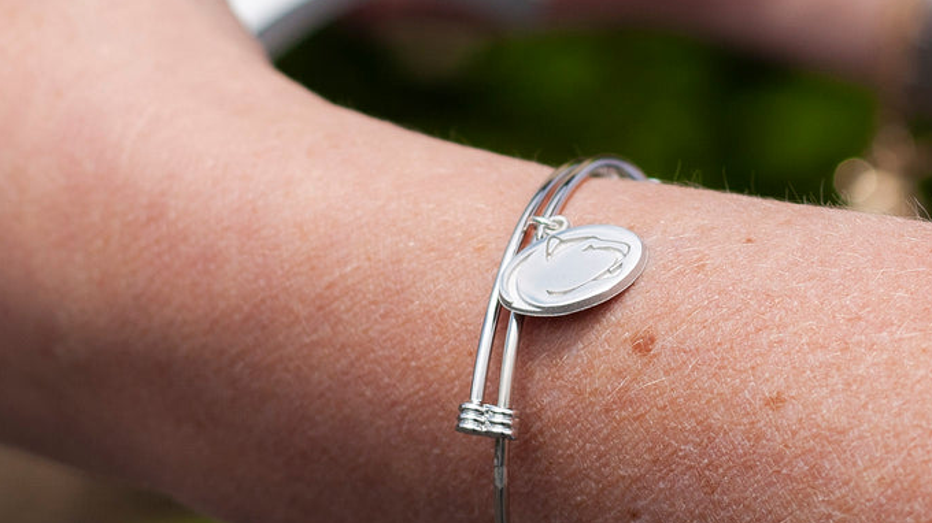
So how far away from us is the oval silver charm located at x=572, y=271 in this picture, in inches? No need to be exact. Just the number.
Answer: 9
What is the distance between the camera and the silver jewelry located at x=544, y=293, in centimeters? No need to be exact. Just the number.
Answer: 23
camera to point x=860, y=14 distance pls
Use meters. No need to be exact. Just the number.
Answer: 0.35
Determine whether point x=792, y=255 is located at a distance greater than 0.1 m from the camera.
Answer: yes
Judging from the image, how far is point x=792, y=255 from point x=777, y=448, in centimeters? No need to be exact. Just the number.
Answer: 2
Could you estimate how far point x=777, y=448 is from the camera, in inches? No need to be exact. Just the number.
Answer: 9
